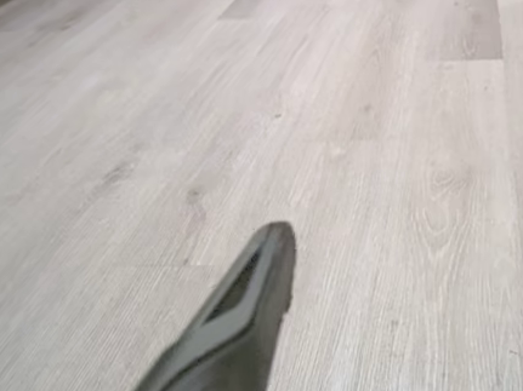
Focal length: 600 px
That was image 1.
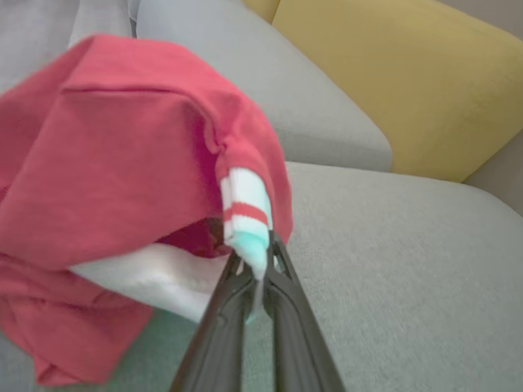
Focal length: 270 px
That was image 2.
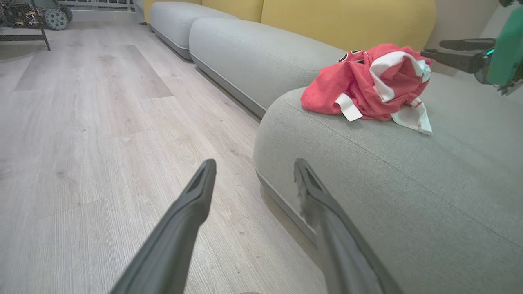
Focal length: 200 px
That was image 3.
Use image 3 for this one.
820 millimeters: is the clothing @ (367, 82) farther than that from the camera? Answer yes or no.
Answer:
no
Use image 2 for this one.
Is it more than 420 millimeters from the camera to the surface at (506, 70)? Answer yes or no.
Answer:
yes
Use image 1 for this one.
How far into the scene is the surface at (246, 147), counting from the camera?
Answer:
1103 millimeters
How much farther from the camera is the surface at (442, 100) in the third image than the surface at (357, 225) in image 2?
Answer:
210 millimeters
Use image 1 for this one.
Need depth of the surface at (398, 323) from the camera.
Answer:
706 millimeters
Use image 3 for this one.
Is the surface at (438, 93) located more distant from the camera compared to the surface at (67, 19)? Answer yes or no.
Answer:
no
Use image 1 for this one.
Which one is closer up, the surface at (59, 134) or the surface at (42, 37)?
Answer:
the surface at (59, 134)
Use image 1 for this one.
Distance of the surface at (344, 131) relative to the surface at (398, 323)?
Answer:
456 millimeters
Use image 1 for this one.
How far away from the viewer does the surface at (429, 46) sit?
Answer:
1295 millimeters
